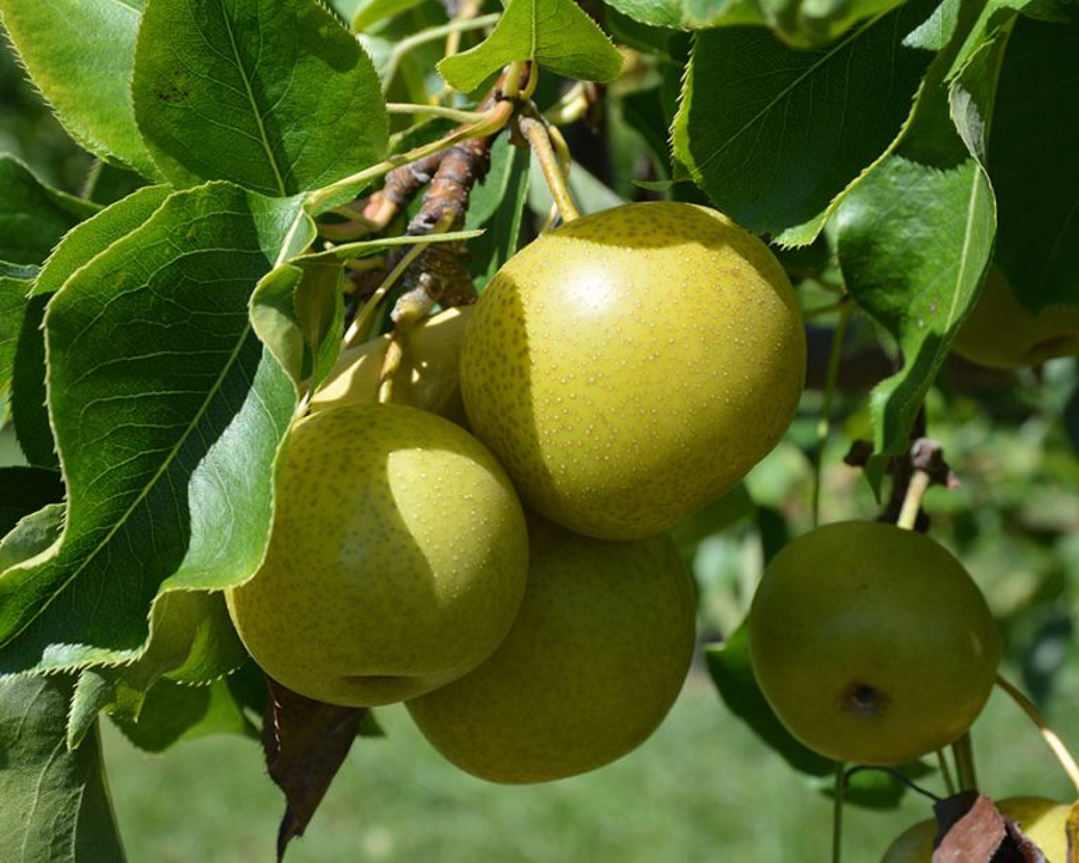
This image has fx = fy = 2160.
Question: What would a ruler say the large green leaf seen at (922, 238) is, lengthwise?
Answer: Around 10.0cm long.

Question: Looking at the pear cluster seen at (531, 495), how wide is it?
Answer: Maybe 12.4cm.

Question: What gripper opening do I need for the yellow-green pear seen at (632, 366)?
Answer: Best guess: 6.9cm.

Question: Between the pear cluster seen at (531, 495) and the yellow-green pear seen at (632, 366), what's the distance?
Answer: Somewhere around 4.3cm.

